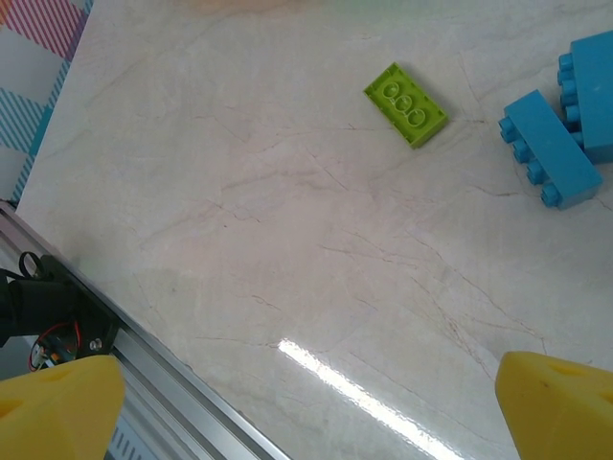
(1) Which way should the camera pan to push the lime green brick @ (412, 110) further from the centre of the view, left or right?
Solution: left
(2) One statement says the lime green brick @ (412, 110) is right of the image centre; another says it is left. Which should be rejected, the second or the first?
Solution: the second
